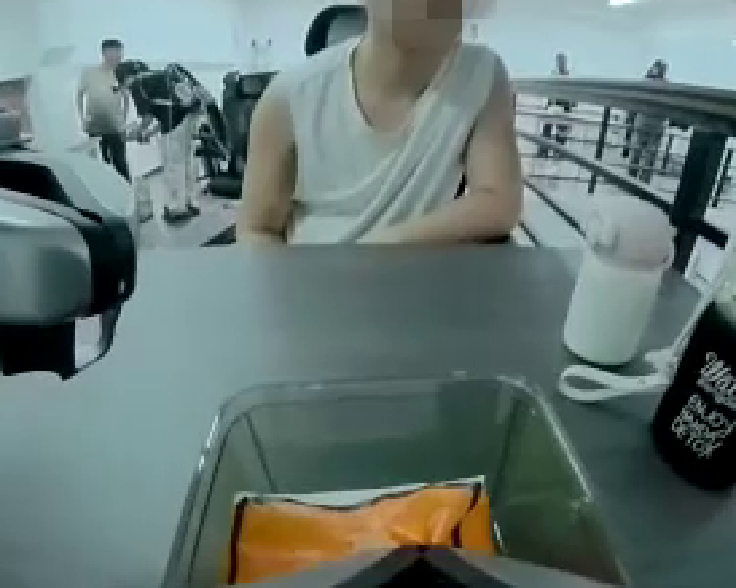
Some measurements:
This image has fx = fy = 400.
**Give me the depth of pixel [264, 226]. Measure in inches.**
Roughly 27.9 inches.

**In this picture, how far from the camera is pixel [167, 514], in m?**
Pixel [167, 514] sits about 0.217 metres away.

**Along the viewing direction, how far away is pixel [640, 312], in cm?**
28.8 centimetres or so.

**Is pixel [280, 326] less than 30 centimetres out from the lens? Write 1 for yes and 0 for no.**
0

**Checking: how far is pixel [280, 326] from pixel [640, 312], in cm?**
Close to 32.8 centimetres.

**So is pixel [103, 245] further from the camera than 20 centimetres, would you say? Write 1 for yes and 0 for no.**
0

